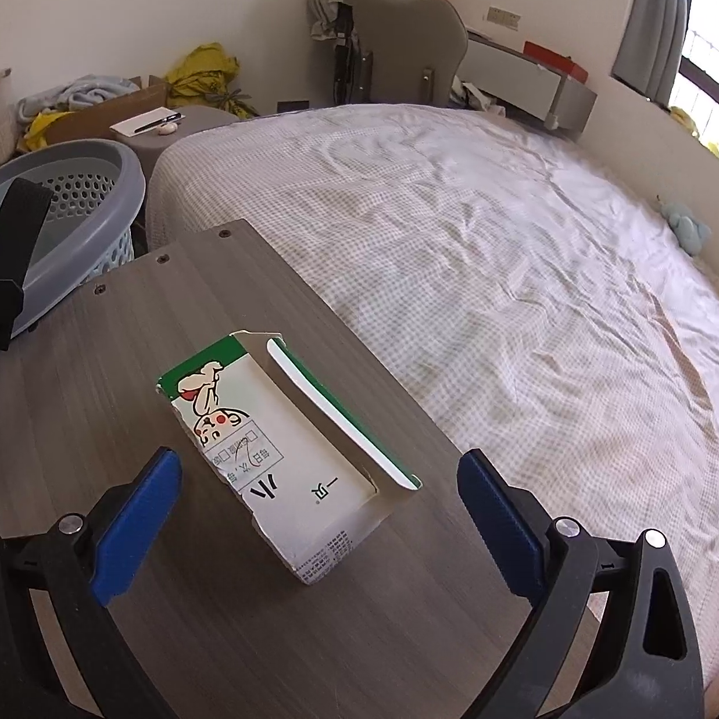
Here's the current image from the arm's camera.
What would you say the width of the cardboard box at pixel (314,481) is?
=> 0.046m
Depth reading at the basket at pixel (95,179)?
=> 0.276m
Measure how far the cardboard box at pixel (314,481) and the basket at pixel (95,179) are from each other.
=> 0.355m
